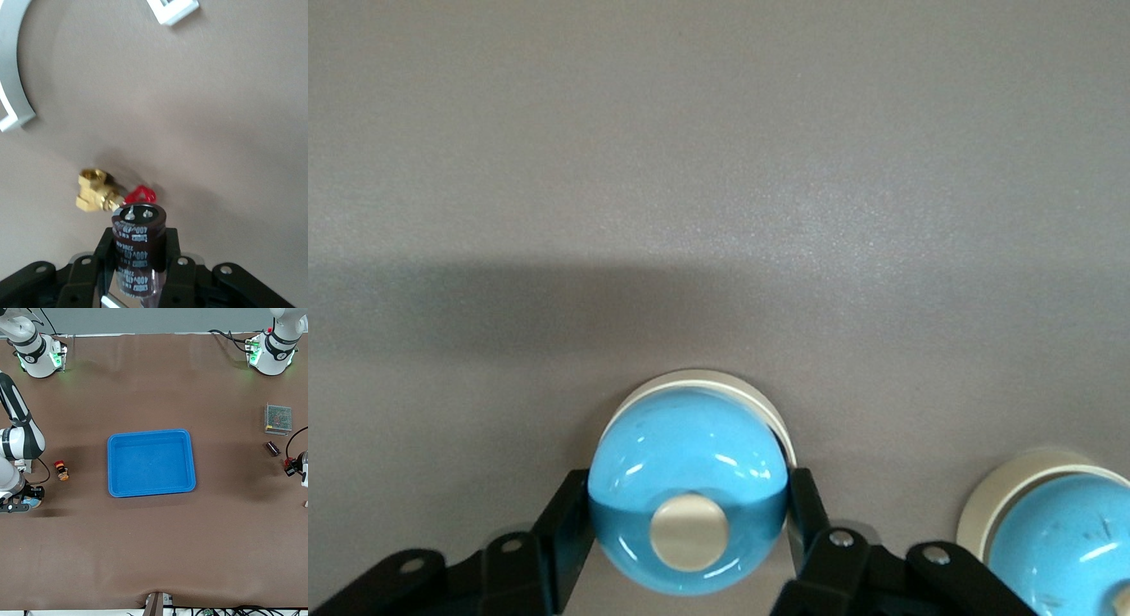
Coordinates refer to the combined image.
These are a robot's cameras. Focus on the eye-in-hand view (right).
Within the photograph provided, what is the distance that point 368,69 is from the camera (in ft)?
0.49

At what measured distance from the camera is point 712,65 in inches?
6.12

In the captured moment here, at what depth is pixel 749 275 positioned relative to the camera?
0.529 feet

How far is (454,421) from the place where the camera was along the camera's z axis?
0.521ft

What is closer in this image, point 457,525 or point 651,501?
point 651,501

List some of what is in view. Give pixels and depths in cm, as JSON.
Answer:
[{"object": "blue bell", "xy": [682, 481], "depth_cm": 12.5}]

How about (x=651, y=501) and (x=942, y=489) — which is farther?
(x=942, y=489)

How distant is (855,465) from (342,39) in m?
0.21

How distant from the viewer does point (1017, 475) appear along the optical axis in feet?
0.54

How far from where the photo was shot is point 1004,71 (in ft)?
0.53

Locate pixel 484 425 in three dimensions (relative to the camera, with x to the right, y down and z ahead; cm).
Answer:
(-7.7, 3.7, 16.0)

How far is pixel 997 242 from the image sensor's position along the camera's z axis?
0.542ft

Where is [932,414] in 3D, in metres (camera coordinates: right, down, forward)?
(0.072, 0.035, 0.168)

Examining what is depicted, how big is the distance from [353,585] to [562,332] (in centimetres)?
8.1

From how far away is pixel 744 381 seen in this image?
160 millimetres

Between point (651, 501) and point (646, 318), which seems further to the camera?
point (646, 318)

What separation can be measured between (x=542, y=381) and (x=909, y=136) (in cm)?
14.3

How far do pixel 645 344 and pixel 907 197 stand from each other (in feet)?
0.32
